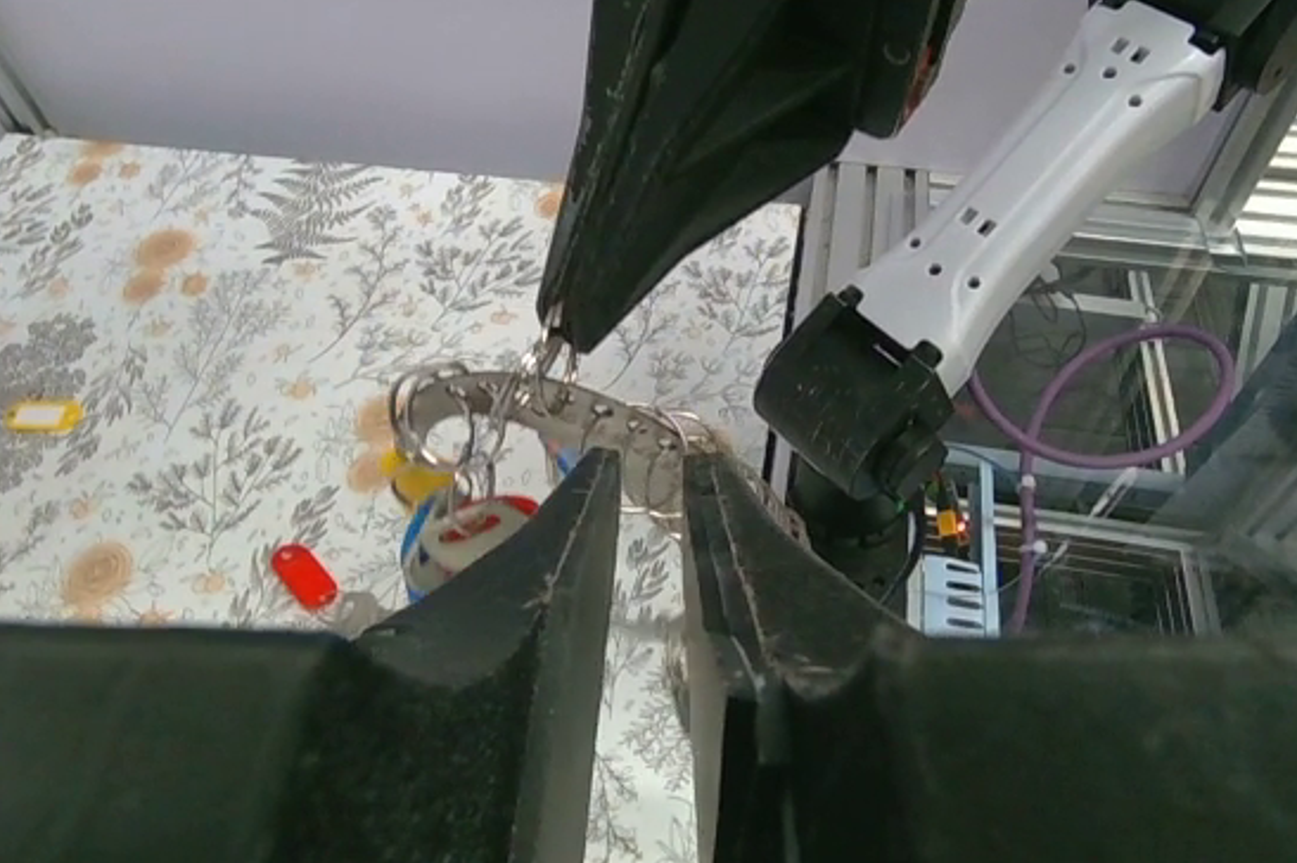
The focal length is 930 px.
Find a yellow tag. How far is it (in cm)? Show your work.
Position in the image: (48, 416)
Edge pixels: (5, 417), (81, 417)
Size in pixels = 81 − 5 = 76 px
Physical size ≈ 5.1 cm
Distance = focal length × physical size / size in pixels = 930 × 5.1 / 76 = 62.4 cm
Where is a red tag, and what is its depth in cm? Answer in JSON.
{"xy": [307, 579], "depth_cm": 51.1}
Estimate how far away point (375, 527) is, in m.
0.539
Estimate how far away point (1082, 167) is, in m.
0.415
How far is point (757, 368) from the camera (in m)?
0.606
